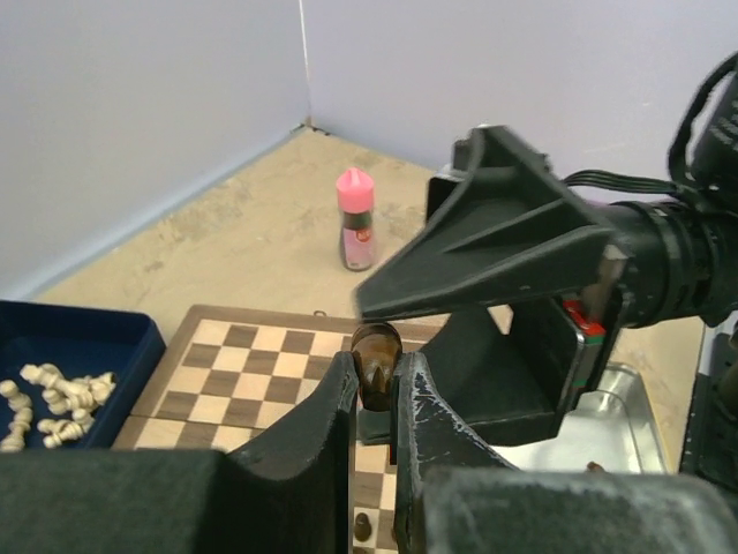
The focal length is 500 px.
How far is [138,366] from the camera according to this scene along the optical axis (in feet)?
1.58

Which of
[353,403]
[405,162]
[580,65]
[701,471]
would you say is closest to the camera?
[353,403]

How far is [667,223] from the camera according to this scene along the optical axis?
19.7 centimetres

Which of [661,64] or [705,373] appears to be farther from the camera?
[661,64]

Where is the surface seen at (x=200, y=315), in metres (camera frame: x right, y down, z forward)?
(-0.183, 0.042, 0.557)

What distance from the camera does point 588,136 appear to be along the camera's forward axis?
0.69m

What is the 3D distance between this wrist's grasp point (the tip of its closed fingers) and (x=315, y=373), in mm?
360

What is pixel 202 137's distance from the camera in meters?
0.78

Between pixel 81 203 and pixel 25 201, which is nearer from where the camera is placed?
pixel 25 201

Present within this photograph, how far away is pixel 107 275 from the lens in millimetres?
642

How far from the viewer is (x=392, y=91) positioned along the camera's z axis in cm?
84.3

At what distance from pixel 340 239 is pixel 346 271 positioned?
43 mm

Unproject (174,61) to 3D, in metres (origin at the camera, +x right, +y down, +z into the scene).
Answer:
(-0.262, -0.291, 0.696)

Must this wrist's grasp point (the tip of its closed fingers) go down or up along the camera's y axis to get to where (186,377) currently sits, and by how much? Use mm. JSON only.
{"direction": "down", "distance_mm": 72}

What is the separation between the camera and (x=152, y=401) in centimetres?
47.6

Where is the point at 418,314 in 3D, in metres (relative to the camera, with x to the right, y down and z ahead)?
(0.015, 0.011, 0.148)

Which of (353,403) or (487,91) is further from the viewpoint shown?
(487,91)

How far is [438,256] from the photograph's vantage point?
0.16 metres

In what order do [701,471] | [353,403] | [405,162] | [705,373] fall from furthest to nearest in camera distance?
1. [405,162]
2. [705,373]
3. [701,471]
4. [353,403]

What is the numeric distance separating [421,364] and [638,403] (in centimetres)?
41.2

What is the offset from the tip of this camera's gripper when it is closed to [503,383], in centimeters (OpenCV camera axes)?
(5.0, 1.8, 5.2)

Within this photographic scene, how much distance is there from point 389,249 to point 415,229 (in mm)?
61

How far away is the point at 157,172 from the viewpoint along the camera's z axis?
2.413 feet

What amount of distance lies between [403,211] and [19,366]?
0.49 meters

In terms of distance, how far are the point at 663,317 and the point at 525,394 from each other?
0.07 m

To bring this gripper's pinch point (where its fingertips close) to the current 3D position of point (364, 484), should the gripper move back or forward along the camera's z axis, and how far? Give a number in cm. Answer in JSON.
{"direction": "back", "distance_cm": 10.7}

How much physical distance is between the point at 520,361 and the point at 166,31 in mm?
666
